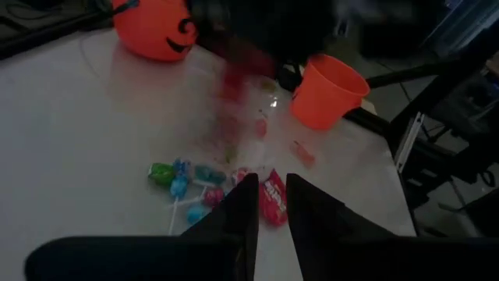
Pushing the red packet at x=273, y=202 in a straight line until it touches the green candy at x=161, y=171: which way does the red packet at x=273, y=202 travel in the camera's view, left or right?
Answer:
Left
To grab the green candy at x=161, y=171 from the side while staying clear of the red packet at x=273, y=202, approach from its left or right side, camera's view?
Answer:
Left
